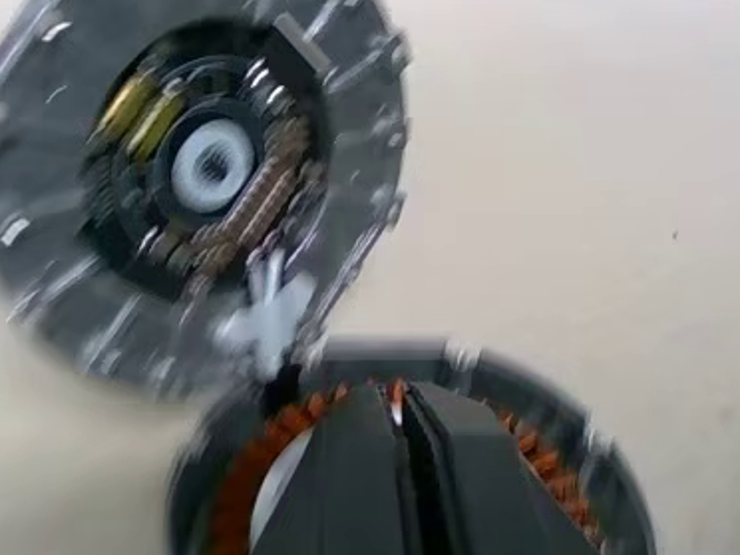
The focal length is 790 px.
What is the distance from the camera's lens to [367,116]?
0.171 metres

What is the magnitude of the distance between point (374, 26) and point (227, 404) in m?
0.084

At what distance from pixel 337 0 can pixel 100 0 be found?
0.161 feet

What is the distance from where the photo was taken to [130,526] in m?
0.171

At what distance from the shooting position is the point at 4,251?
0.126 metres

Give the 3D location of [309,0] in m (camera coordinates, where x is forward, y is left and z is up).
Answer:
(0.152, 0.012, 0.052)

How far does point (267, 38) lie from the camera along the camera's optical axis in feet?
0.492

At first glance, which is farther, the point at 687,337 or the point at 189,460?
the point at 687,337

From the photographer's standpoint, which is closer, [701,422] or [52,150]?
[52,150]

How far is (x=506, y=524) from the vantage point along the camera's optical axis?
2.63 inches

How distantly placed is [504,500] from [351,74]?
0.115m

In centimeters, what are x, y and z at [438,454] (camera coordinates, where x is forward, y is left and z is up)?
(7.4, -0.6, -1.7)

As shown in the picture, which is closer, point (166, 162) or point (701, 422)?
point (166, 162)

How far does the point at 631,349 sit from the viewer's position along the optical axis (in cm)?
22.7

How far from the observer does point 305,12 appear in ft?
0.500

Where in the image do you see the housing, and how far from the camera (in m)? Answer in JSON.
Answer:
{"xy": [577, 460], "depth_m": 0.166}

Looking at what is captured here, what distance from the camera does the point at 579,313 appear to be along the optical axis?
23.8 cm

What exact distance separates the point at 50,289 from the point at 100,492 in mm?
65
